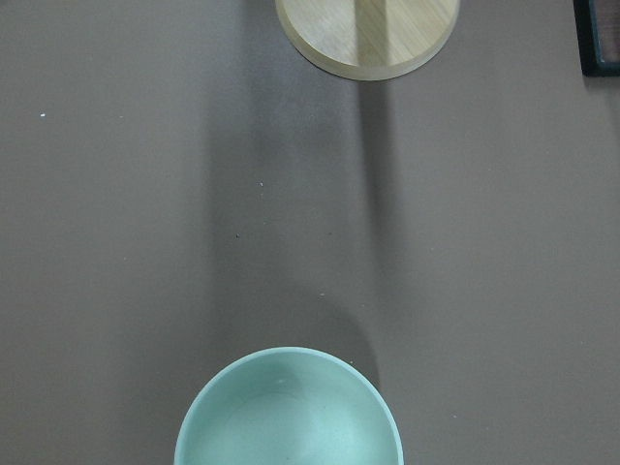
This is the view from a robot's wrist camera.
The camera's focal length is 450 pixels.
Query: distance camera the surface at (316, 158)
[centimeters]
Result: 35cm
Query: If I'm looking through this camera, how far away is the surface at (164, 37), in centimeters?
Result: 37cm
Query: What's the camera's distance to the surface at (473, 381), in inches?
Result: 13in
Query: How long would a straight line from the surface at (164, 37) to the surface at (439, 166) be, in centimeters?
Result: 25cm
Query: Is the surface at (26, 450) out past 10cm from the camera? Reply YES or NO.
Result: YES
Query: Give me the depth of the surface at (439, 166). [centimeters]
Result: 35cm
